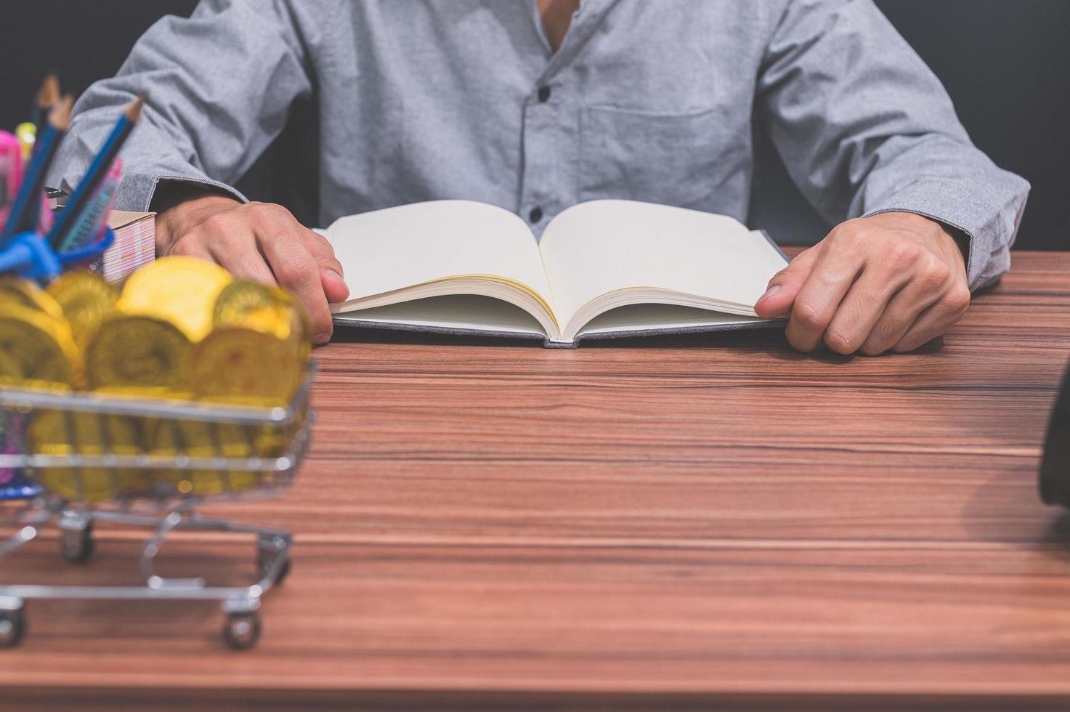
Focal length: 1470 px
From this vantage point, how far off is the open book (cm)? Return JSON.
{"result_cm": 90.3}
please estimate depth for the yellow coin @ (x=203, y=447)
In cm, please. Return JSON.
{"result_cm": 56.0}
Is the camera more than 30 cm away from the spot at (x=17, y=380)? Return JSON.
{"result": true}
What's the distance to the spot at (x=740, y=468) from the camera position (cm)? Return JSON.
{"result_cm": 69.0}
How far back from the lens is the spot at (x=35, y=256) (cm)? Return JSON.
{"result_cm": 58.5}
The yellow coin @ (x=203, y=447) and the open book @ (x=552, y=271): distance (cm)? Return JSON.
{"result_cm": 37.9}
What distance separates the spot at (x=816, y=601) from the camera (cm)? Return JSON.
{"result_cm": 59.6}
